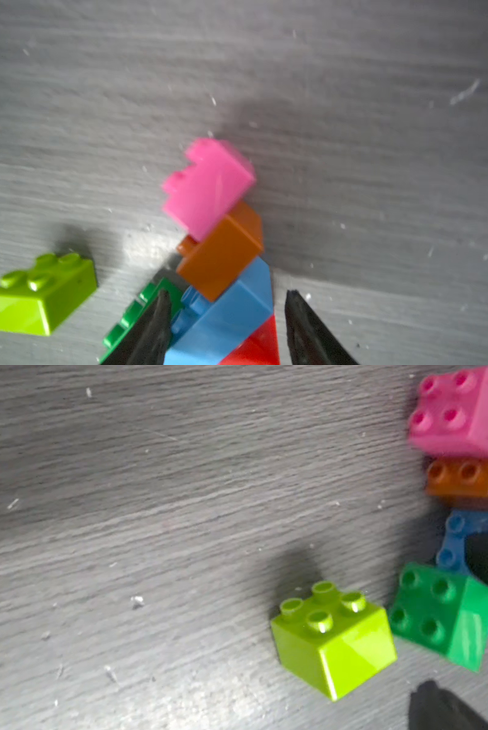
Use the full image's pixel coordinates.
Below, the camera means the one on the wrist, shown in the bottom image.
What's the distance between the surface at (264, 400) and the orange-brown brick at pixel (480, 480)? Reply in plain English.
In the real scene, the surface at (264, 400) and the orange-brown brick at pixel (480, 480) are separated by 9.8 cm, point to point.
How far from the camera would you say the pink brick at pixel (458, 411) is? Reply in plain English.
The picture puts the pink brick at pixel (458, 411) at a depth of 20.5 cm.
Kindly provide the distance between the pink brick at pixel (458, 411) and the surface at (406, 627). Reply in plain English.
Taking depth into account, the pink brick at pixel (458, 411) and the surface at (406, 627) are 8.7 cm apart.
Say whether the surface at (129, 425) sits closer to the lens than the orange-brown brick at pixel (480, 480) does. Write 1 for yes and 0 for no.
1
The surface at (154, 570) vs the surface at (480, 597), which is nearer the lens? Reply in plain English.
In the depth comparison of the surface at (154, 570) and the surface at (480, 597), the closer one is the surface at (154, 570).
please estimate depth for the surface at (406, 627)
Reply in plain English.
The surface at (406, 627) sits 22.0 cm from the camera.
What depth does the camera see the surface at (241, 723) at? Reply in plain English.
The depth of the surface at (241, 723) is 19.9 cm.
